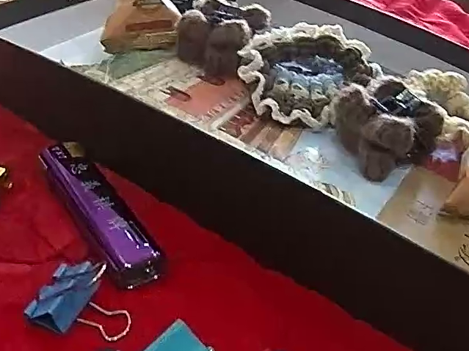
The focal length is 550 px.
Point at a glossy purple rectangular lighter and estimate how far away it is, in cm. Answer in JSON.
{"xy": [102, 214], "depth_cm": 20.9}
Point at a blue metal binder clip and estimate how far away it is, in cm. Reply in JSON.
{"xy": [62, 305], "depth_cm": 17.6}
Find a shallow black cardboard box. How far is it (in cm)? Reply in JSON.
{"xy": [273, 215], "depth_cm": 19.4}
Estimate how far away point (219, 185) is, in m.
0.203
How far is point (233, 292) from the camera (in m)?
0.198
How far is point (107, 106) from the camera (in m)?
0.220
